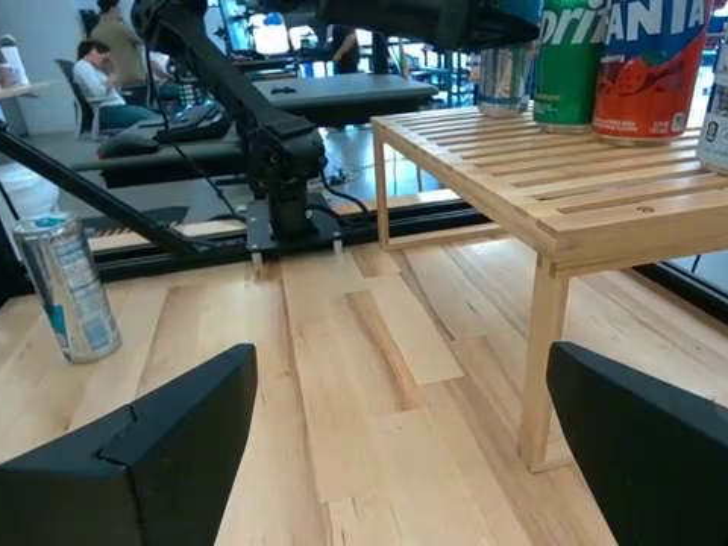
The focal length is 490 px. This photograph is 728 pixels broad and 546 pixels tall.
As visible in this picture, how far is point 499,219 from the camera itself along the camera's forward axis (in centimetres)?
29.3

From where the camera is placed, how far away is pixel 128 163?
0.978 metres

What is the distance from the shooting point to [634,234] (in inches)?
9.75

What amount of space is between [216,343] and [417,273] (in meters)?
0.241

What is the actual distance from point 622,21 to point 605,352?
0.257 meters

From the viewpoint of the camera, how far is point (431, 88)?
1.037 metres

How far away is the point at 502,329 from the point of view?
460 millimetres

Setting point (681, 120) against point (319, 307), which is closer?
point (681, 120)

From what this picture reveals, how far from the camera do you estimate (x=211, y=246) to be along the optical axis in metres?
0.638

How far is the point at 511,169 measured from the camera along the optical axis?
0.343 m

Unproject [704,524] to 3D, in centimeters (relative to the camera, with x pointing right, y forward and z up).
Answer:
(4.5, 6.4, -3.3)

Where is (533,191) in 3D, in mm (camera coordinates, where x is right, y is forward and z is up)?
(102, 296, 49)

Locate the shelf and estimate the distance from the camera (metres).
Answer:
(608,197), 0.275 metres

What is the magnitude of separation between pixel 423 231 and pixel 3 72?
298.8 cm

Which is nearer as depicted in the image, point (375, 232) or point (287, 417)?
point (287, 417)

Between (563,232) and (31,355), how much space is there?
0.497 m

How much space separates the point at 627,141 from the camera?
367 millimetres

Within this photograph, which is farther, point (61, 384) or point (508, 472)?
point (61, 384)
